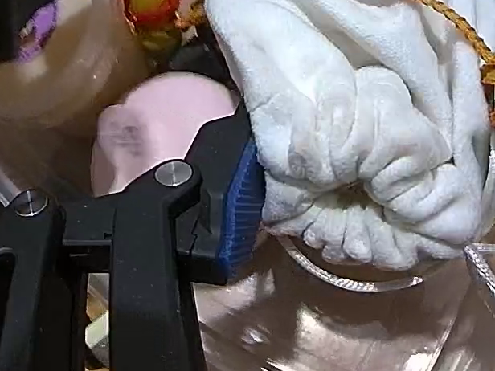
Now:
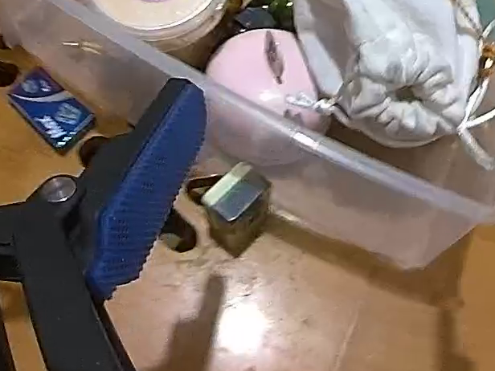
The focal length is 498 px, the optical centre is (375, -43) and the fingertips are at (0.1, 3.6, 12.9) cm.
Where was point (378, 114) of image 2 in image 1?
[301, 233]
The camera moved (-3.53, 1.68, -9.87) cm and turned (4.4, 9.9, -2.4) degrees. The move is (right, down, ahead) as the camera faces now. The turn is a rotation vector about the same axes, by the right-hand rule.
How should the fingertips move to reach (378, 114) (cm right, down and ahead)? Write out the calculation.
Match in image 1: (301, 233)
Lens distortion: too large to triangulate
Depth by eye ≈ 17.9 cm
Right of the camera ≈ 0.1 cm
Down from the camera ≈ 5.9 cm
From the fingertips = (right, down, depth) - fingertips = (0.1, 5.9, 17.9) - (0.1, 3.6, 12.9) = (0.0, 2.3, 5.0) cm
Between the fingers? no
